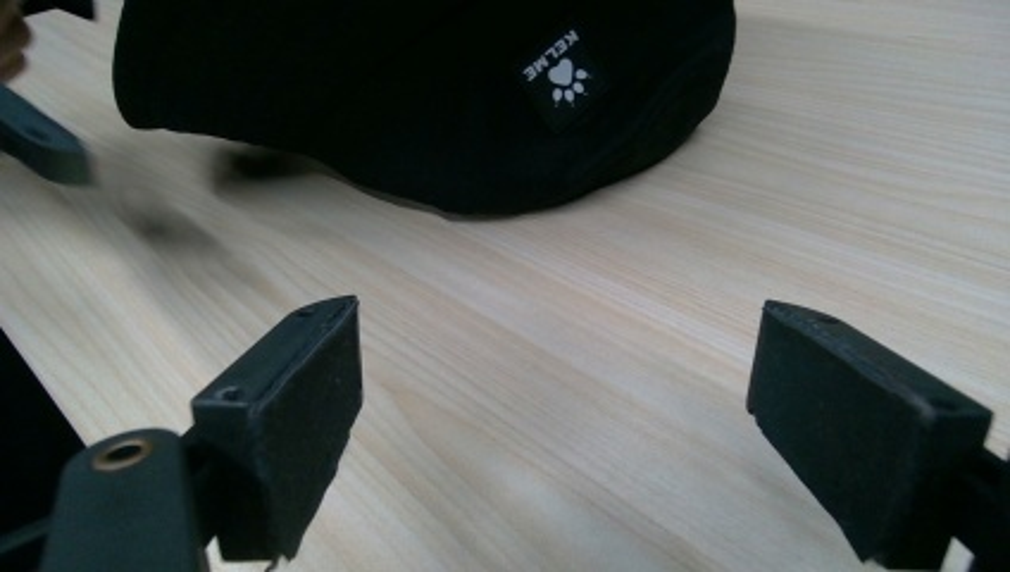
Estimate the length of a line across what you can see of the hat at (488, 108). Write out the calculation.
Physical size ~ 24.1 cm
Edge pixels: (120, 108), (713, 108)
Apparent size = 713 - 120 = 593 px
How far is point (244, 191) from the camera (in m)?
0.241
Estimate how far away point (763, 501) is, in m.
0.126
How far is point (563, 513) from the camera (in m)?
0.128
